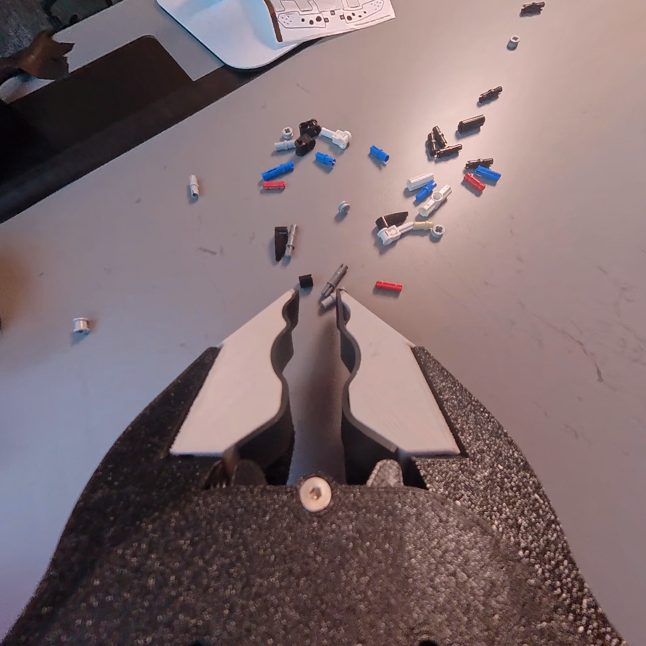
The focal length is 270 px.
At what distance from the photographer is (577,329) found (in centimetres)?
15.0

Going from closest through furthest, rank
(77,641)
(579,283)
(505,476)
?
(77,641), (505,476), (579,283)

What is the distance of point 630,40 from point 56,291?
45.4 cm

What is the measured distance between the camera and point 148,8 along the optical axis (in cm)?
25.8

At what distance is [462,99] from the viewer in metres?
0.20

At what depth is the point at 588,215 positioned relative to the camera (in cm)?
16.9

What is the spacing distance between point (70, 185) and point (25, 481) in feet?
0.65

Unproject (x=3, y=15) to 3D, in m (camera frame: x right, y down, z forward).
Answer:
(-1.749, -1.684, 1.485)

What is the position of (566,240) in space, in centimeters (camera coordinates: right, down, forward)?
(14.9, -5.1, 16.6)

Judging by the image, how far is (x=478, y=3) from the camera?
230mm

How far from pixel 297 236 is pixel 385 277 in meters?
0.06

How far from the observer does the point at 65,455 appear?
14.7cm

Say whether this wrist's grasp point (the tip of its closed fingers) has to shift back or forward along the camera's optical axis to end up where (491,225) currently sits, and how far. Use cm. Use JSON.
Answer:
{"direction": "forward", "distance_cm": 1.9}

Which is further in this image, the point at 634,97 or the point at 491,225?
the point at 634,97

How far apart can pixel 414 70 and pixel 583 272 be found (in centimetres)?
19.5

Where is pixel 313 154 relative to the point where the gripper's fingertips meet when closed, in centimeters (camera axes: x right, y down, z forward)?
(-0.7, -10.8, 4.4)

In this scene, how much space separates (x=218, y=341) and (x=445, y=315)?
13.5 centimetres

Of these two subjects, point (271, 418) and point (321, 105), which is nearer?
point (271, 418)

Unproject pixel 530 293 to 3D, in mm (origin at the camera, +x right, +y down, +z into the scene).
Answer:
(121, -17, 158)

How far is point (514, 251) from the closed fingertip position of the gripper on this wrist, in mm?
122

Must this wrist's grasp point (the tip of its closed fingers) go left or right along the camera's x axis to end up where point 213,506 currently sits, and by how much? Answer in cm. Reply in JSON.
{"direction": "left", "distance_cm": 2.0}

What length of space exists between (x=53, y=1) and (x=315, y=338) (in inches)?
95.78

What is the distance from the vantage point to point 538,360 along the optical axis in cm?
14.7

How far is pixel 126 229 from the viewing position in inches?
7.39

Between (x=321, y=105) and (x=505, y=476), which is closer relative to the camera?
(x=505, y=476)

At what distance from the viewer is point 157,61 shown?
0.774ft

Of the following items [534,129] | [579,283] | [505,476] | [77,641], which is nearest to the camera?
[77,641]
